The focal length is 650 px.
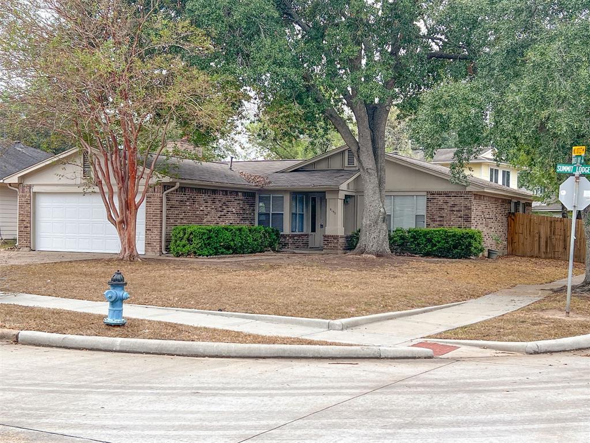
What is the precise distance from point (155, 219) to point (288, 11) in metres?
8.69

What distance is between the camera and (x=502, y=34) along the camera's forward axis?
17.4m

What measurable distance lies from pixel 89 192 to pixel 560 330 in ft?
61.7

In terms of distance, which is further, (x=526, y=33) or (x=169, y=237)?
(x=169, y=237)

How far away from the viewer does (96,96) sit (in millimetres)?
18331

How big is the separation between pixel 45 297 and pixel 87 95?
704 centimetres

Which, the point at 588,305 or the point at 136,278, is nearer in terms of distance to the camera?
the point at 588,305

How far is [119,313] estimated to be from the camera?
10.2m

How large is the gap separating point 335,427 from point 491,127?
12.2 m

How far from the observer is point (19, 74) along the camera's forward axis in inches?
708

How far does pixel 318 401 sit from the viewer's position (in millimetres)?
6586

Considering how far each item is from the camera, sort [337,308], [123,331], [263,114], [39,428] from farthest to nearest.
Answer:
1. [263,114]
2. [337,308]
3. [123,331]
4. [39,428]

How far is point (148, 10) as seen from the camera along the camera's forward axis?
70.7 ft

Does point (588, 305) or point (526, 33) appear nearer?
point (588, 305)

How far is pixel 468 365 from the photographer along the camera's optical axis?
8640 millimetres

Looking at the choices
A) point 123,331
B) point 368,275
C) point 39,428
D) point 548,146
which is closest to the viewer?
point 39,428

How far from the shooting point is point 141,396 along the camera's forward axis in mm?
6700

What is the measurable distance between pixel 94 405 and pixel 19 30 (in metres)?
14.4

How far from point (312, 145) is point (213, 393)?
2221 centimetres

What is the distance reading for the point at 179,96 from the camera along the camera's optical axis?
1817 centimetres

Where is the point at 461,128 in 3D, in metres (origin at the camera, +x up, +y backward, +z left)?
(2.35, -16.51, -4.22)

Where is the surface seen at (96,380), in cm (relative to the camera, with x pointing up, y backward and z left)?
(-180, -741, 225)

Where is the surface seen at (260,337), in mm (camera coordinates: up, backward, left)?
(-1736, -9828, 521)
